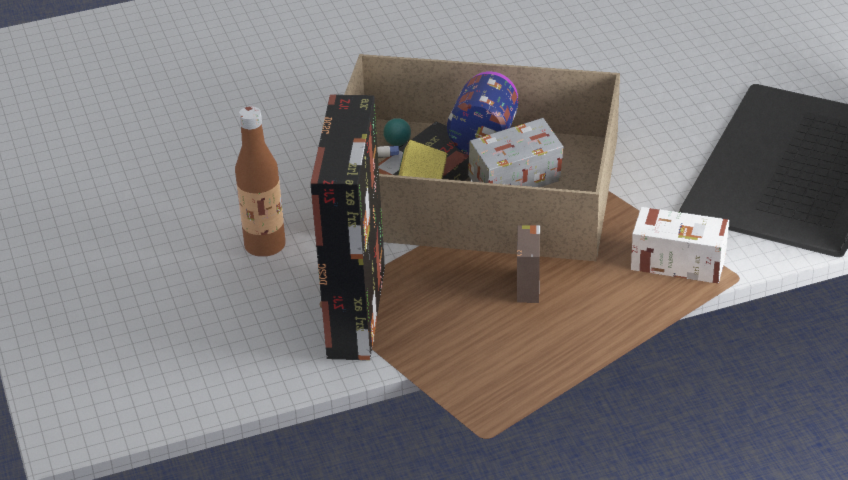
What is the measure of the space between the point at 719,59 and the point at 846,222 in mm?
463

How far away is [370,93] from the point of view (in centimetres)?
282.6

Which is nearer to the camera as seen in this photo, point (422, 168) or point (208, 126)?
point (422, 168)

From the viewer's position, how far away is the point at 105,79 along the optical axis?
117.10 inches

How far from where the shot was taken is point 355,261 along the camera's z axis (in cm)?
232.0

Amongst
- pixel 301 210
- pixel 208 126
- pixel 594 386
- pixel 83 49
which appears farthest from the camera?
pixel 594 386

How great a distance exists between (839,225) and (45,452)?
1.151 meters

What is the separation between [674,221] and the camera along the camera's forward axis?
2.530 m

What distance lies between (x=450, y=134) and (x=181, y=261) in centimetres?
43.0

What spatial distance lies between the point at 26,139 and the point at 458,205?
0.743 m

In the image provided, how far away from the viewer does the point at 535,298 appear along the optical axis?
2.502 metres

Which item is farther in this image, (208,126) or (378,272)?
(208,126)

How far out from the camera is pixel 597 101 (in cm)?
275.8

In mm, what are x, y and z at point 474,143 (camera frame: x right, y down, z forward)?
(71, -136, 2558)

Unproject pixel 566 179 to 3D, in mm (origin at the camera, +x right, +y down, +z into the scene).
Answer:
(213, -90, 2718)

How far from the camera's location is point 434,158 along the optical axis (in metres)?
2.642

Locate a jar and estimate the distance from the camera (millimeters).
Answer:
(482, 109), 2612 millimeters

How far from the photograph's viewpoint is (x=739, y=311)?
11.466 ft
